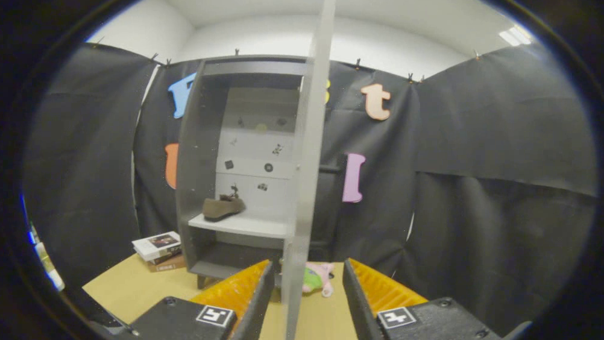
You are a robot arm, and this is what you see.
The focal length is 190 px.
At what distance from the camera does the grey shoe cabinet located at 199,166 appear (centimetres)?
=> 61.3 centimetres.
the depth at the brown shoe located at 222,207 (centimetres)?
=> The depth is 60.0 centimetres.
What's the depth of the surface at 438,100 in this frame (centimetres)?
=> Looks like 87.0 centimetres.
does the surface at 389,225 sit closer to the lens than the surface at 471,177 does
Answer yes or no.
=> No
